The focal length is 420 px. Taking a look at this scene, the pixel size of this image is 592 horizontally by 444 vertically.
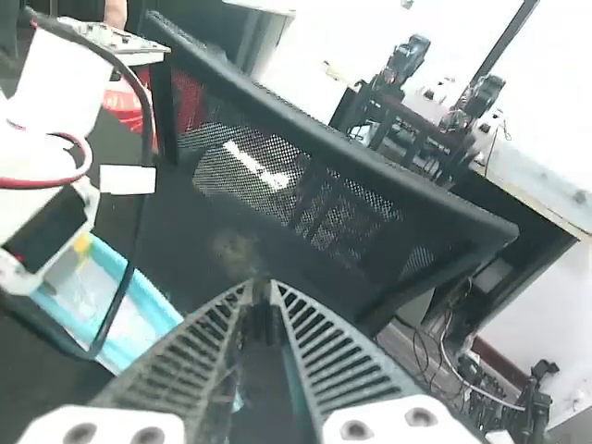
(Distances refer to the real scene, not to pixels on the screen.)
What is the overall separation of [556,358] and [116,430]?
5.313 feet

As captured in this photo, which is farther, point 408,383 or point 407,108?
point 407,108

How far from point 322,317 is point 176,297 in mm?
317

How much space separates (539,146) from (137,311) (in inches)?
57.77

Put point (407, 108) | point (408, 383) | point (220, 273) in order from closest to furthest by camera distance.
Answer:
point (408, 383) → point (220, 273) → point (407, 108)

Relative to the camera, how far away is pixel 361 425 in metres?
0.077

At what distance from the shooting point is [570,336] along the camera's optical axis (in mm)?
1330

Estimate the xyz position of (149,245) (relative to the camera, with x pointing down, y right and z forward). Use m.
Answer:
(0.024, -0.160, 0.431)

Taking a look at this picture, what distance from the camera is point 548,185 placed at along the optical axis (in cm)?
130.6

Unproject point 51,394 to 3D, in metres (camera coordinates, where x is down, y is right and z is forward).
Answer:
(0.124, -0.182, 0.300)

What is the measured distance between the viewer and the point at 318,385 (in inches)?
3.52

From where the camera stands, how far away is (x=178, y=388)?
87 millimetres

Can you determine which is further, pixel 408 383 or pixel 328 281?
pixel 328 281

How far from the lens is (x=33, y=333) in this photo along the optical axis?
326mm

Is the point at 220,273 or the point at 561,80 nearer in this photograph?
the point at 220,273

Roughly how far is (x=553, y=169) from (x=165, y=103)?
4.450 feet

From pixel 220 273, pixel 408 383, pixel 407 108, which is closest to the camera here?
pixel 408 383

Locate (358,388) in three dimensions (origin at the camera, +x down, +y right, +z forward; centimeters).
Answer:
(3.5, 1.1, 8.8)

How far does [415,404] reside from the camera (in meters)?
0.079

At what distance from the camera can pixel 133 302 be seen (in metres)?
0.359

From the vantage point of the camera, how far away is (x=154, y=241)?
43.8 cm

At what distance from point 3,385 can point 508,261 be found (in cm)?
136.8
